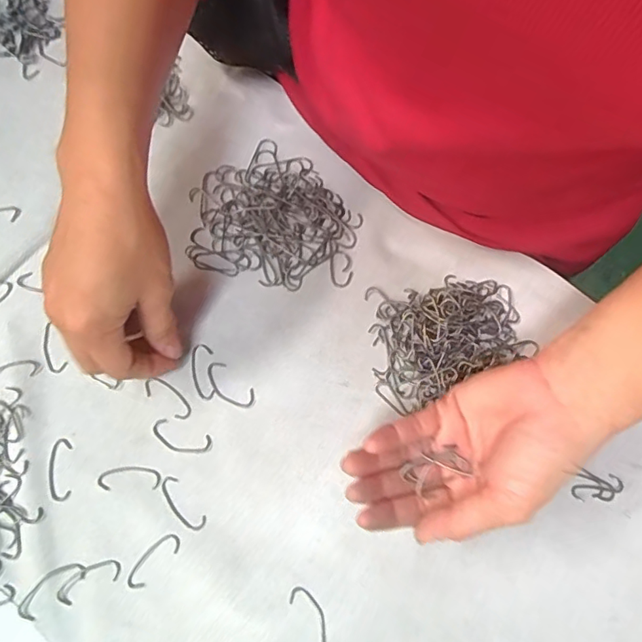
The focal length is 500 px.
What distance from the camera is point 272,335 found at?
0.344 meters

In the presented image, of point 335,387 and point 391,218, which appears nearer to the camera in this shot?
point 335,387

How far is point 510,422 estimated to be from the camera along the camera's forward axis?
0.261m

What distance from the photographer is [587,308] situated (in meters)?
0.343

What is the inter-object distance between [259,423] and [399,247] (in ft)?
0.517

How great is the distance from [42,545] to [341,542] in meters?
0.180

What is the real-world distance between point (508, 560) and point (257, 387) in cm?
18.7

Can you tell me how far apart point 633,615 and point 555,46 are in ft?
1.026

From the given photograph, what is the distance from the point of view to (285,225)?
0.366m

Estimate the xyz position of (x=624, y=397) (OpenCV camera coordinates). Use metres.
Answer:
(0.144, 0.036, 0.240)

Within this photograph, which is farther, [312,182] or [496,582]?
[312,182]

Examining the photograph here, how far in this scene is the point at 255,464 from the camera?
0.320m

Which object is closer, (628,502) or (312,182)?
(628,502)

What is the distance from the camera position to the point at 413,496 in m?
0.282

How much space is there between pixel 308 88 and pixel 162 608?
0.327 metres

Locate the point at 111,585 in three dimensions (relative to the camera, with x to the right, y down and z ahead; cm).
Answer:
(-12.3, 15.6, 29.8)

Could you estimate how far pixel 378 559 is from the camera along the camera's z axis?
305 mm

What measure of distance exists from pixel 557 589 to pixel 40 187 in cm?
43.9

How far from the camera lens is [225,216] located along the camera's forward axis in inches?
14.46

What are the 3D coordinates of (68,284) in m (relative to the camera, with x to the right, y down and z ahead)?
(-0.129, -0.019, 0.257)

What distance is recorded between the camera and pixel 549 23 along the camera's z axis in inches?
6.68
